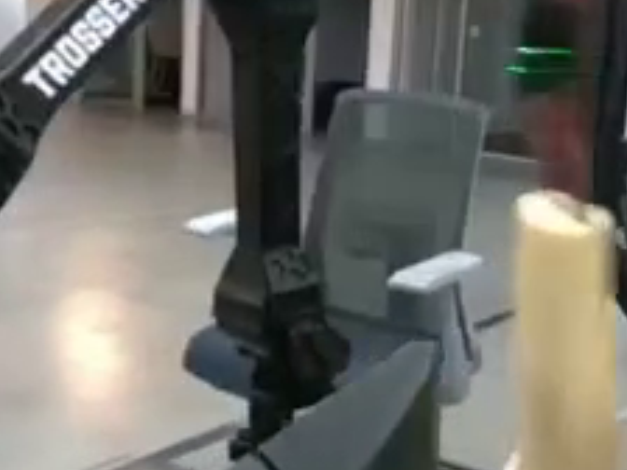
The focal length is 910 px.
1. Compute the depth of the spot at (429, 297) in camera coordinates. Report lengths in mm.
2054mm
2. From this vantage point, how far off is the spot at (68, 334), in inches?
143.2in
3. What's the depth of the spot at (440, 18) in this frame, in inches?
209.0in
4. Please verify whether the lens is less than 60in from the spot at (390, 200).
no
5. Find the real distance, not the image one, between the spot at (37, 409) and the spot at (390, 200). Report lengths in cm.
133.3cm
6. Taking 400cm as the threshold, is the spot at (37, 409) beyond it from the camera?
no
